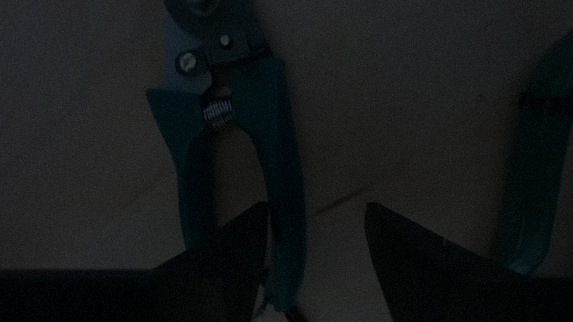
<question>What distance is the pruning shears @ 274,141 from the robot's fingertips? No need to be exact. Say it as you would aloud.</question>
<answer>thirty-three millimetres</answer>
